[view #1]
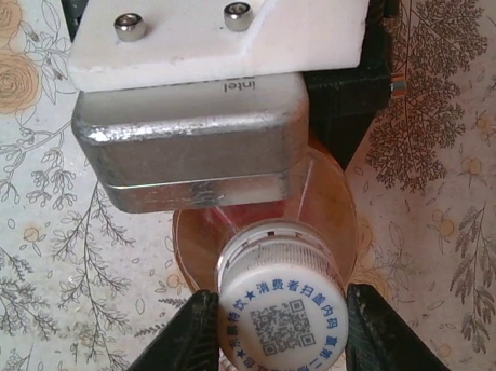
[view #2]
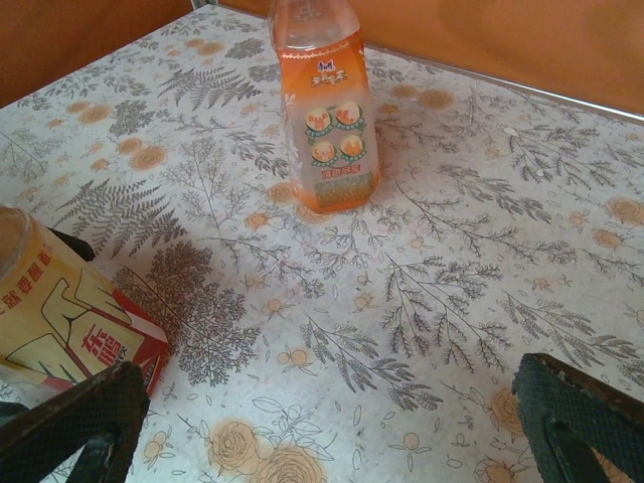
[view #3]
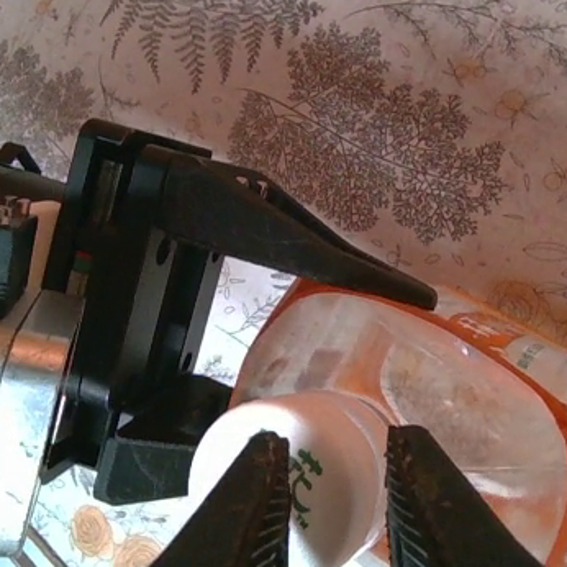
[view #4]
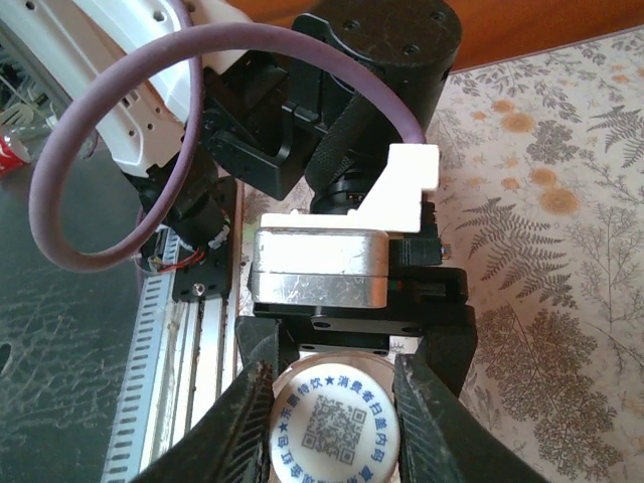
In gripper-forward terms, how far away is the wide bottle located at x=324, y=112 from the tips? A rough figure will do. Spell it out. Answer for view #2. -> Twenty centimetres.
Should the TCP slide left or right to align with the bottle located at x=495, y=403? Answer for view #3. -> Right.
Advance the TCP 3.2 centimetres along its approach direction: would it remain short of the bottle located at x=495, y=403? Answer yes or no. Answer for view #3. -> Yes.
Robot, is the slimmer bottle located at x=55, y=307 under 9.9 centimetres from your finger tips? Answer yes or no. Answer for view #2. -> No.
